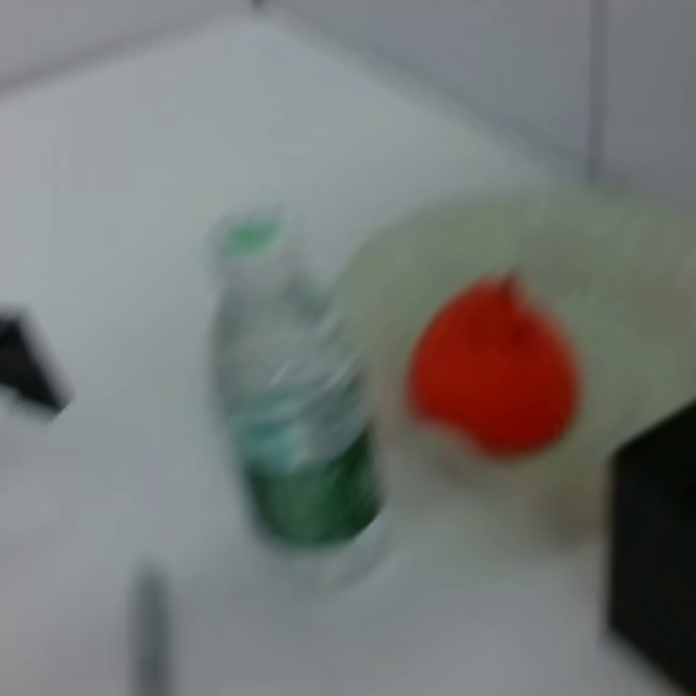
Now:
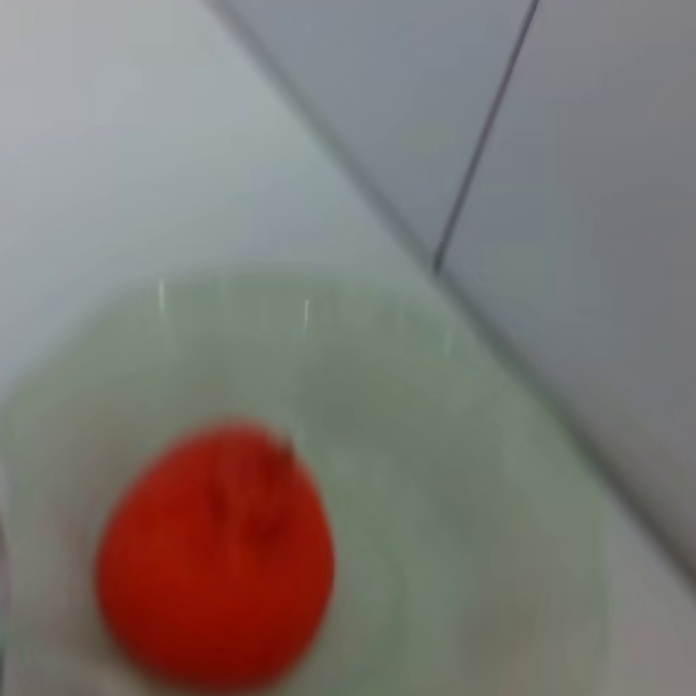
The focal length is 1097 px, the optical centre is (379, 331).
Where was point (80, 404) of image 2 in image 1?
[364, 305]
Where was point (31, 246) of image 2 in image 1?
[297, 231]
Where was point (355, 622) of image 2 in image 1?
[598, 400]
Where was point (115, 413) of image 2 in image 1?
[388, 306]
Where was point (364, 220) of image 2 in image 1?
[531, 146]
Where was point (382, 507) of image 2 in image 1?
[598, 325]
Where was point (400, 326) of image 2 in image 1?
[574, 195]
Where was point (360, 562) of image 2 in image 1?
[592, 363]
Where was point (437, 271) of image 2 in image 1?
[599, 165]
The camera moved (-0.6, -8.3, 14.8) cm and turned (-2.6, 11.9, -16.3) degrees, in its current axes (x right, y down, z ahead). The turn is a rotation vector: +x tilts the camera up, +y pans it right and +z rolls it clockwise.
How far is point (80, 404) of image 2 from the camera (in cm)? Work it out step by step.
Match in image 1: (364, 305)
Lens distortion: small
Corrected for the turn = (364, 305) rotated by (2.6, -11.9, 16.3) degrees = (150, 218)
Parallax in y = 218 - 404 = -186 px
Pixels from centre = 218 - 331 = -113 px
Depth = (focal length * move down - pixels from centre * move ahead) / parallax = (1097 * (-8.3) - (-113) * 14.8) / (-186) = (-9105.1 - (-1672.4)) / (-186) = -7432.7 / (-186) = 40.0 cm
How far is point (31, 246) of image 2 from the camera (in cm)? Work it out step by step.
Match in image 1: (297, 231)
Lens distortion: small
Corrected for the turn = (297, 231) rotated by (2.6, -11.9, 16.3) degrees = (103, 124)
Parallax in y = 124 - 246 = -122 px
Pixels from centre = 124 - 331 = -207 px
Depth = (focal length * move down - pixels from centre * move ahead) / parallax = (1097 * (-8.3) - (-207) * 14.8) / (-122) = (-9105.1 - (-3063.6)) / (-122) = -6041.5 / (-122) = 49.5 cm
